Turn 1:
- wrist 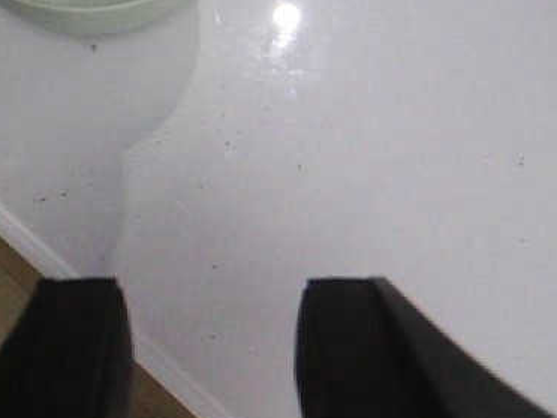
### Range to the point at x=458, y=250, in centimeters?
Its depth is about 34.4 centimeters.

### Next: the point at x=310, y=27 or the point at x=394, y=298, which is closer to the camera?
The point at x=394, y=298 sits closer.

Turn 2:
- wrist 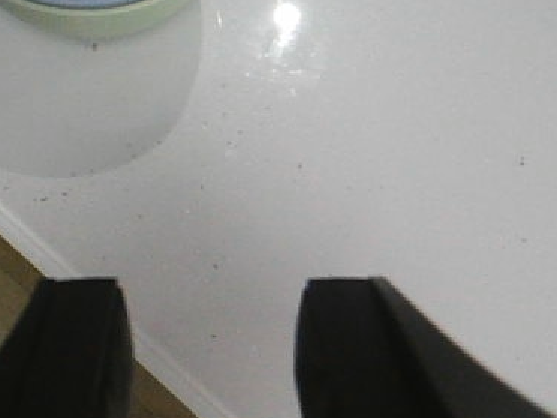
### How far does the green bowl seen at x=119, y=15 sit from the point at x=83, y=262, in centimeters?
Roughly 10.6 centimeters.

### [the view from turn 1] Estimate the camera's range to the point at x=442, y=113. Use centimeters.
That's 36.5 centimeters.

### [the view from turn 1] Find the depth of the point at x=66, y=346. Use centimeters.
Approximately 9.0 centimeters.

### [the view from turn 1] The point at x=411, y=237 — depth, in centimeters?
The depth is 34.2 centimeters.

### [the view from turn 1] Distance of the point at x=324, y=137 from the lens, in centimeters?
That's 35.0 centimeters.

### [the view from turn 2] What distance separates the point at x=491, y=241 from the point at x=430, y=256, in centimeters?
~3.0 centimeters

